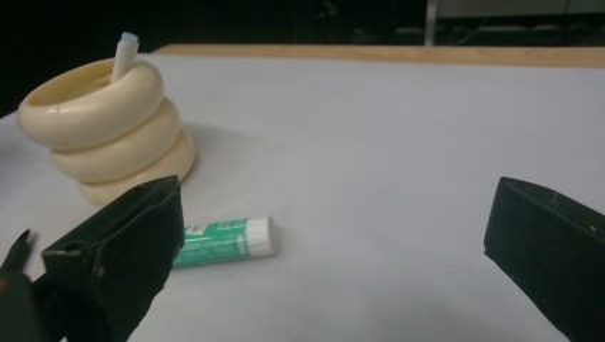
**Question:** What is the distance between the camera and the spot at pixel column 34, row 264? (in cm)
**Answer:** 23.6

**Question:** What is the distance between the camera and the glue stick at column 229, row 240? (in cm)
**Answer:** 19.2

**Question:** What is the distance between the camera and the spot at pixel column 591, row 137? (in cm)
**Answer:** 22.7

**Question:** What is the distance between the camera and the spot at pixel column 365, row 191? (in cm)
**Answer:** 23.0

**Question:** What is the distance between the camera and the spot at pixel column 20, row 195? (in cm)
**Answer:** 31.2

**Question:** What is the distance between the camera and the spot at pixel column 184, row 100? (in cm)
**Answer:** 40.9

